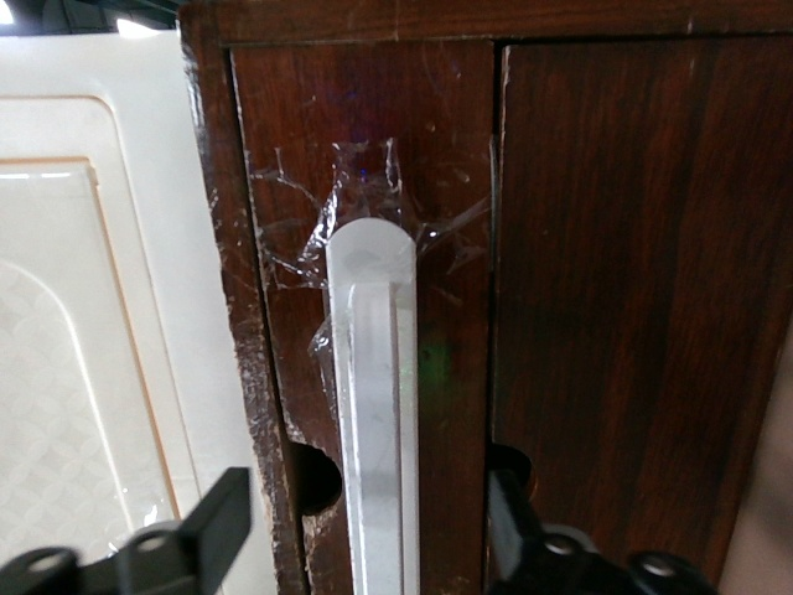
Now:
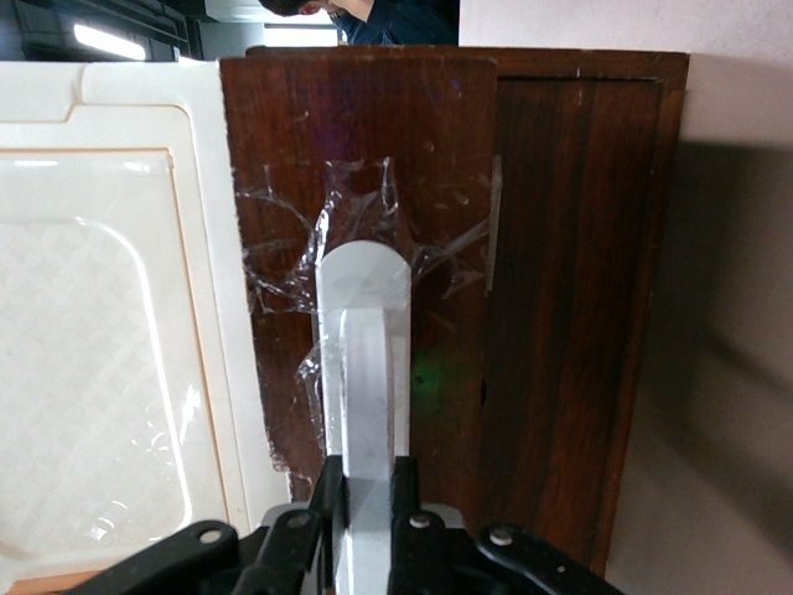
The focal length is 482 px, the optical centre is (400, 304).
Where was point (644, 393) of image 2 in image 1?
[762, 484]
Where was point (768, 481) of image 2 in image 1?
out of view
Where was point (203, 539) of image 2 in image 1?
on the gripper
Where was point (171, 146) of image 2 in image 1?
[92, 155]
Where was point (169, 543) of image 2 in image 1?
on the gripper
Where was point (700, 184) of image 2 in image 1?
out of view
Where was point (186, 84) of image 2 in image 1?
[103, 66]
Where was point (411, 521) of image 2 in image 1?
on the gripper
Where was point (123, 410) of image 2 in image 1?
[64, 492]
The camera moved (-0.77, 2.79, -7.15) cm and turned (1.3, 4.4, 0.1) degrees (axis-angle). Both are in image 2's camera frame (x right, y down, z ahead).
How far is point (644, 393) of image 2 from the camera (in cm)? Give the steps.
Match in image 1: (762, 484)
Lens distortion: small
Corrected for the turn = (762, 484) rotated by (-1.3, -4.4, -0.1) degrees = (710, 486)
Parallax in y = 486 - 393 = 93 px
Pixels from centre = 486 - 304 = 182 px
Depth = (focal length · move down - pixels from centre · move ahead) / parallax = (482 · 2.79 - 182 · (-7.15)) / 93 = (1344.78 - (-1301.3)) / 93 = 2646.08 / 93 = 28.5 cm
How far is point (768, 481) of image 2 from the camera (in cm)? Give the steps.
Match in image 1: out of view, so can't triangulate
Depth by eye ≈ 20.0 cm
